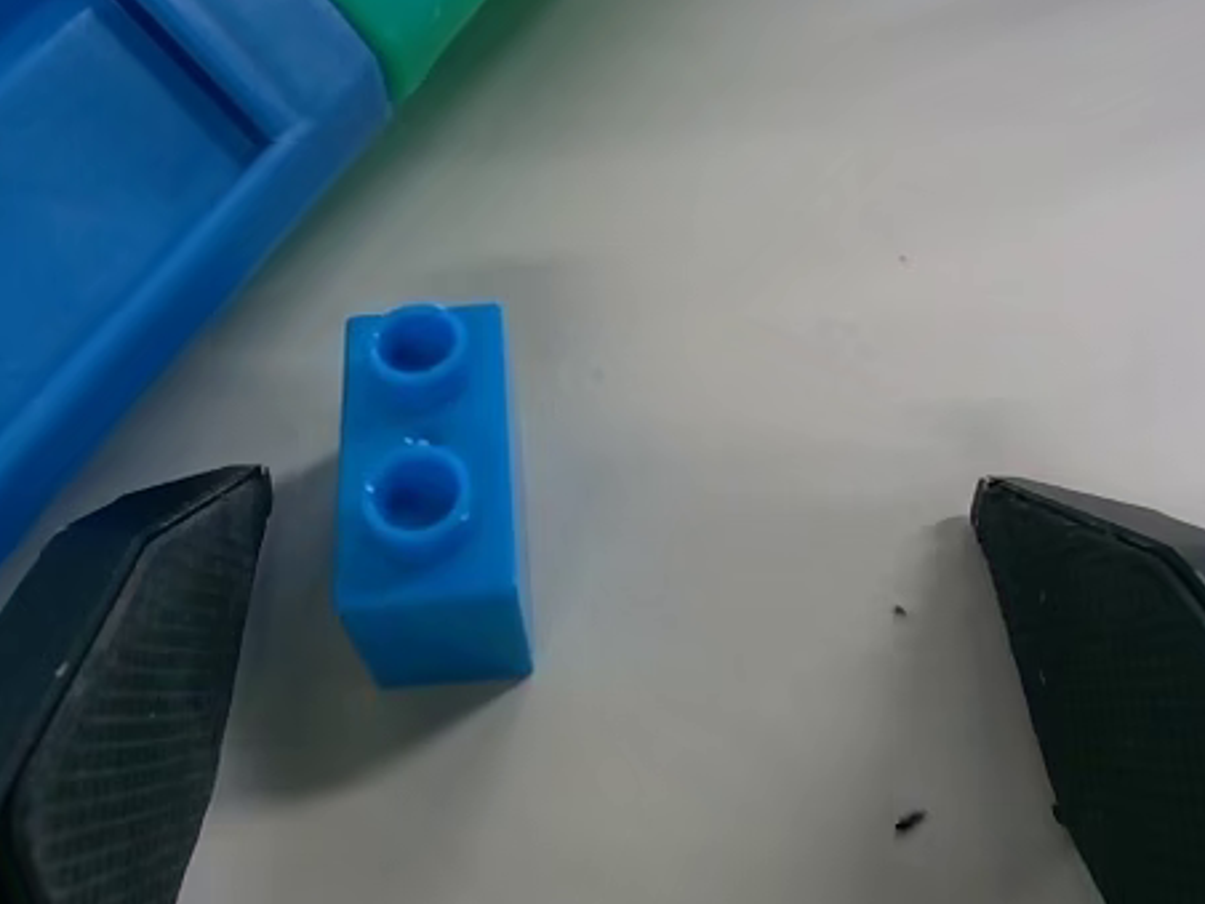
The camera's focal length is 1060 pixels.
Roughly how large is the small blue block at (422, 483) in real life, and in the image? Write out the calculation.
True size ≈ 3.4 cm
Endpoints: (410, 308), (437, 680)
Size in the image = √((437 - 410)² + (680 - 308)²) = 373 px
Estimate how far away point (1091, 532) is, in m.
0.082
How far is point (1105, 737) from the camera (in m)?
0.077
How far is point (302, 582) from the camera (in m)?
0.105
